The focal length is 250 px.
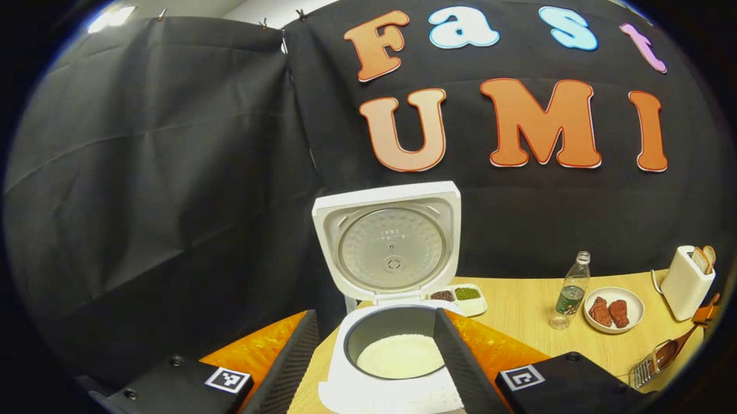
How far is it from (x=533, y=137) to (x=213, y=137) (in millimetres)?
948

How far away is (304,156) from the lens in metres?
1.016

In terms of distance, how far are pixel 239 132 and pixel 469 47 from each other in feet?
2.653

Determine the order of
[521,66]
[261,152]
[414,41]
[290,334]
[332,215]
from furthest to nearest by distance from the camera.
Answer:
[261,152] → [414,41] → [521,66] → [332,215] → [290,334]

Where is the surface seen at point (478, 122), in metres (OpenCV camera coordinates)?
(0.321, -0.287, 0.638)

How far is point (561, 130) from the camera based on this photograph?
50.0cm

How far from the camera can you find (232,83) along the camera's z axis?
70.7cm

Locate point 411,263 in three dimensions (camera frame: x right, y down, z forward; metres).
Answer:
(0.075, 0.113, 0.419)

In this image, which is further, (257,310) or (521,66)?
(257,310)

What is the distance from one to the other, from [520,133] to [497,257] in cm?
45.4

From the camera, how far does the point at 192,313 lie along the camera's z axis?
20.48 inches

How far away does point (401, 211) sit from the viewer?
14.50 inches

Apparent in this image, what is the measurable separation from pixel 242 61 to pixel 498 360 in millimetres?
1157

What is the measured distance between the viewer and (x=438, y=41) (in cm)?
60.4

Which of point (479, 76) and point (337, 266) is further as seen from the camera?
point (479, 76)

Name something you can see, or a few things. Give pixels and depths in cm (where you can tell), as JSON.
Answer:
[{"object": "counter", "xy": [527, 313], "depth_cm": 48.3}, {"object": "wire holder", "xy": [642, 373]}, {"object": "rice cooker", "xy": [388, 398], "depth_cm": 21.5}]

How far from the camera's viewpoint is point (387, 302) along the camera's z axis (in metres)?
0.456

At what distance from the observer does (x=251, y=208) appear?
76.6cm
